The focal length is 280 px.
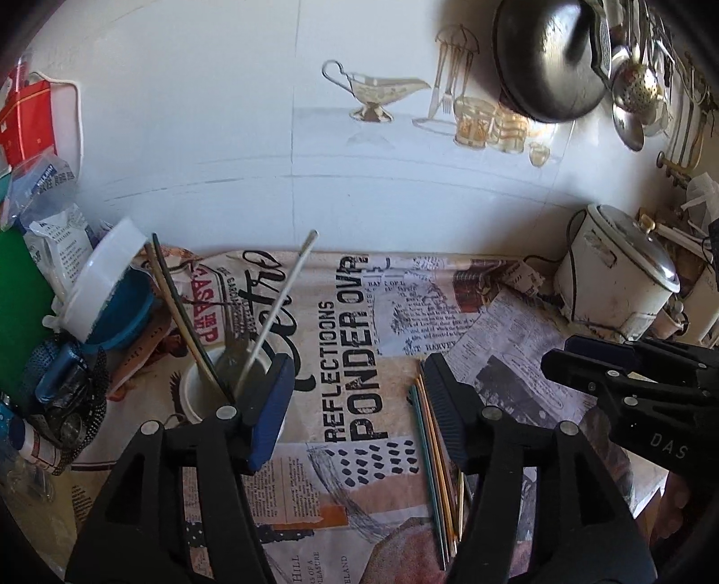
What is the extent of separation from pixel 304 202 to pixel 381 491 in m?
0.371

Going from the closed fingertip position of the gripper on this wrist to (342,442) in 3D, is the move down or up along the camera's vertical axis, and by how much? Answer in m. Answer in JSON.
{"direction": "down", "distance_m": 0.132}

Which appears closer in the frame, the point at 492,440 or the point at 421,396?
the point at 492,440

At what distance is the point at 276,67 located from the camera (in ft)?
0.764

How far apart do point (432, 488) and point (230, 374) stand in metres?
0.239

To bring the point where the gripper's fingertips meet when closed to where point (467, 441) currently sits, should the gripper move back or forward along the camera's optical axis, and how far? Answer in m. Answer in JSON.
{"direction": "back", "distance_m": 0.062}

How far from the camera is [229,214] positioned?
1.180ft

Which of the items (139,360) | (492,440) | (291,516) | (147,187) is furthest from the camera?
(147,187)

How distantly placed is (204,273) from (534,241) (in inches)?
24.03

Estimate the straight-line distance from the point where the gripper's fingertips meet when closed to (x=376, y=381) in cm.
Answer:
21.3

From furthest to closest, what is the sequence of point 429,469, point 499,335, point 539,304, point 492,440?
point 539,304 > point 499,335 > point 429,469 > point 492,440

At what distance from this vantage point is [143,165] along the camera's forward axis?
273 mm

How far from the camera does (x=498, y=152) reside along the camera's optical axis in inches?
13.44

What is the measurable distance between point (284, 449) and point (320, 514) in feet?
0.270

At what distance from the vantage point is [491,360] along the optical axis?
35.8 cm

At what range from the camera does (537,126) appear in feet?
1.006

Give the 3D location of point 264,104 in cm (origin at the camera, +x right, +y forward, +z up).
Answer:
(-11.4, 26.4, 22.2)

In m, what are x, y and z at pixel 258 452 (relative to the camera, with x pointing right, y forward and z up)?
(-0.030, 0.068, -0.049)

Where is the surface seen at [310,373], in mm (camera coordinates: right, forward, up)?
(-61, 326, -104)

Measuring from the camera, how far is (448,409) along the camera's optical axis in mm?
86

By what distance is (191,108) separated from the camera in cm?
24.1

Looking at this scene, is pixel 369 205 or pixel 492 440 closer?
pixel 492 440

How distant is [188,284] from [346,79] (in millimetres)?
386

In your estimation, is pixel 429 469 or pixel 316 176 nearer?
pixel 429 469

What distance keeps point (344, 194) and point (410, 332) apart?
0.710 ft

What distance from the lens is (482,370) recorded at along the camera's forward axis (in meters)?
0.346

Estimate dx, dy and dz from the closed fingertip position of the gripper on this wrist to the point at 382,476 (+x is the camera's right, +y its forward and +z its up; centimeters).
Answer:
(2.4, 11.1, -16.2)
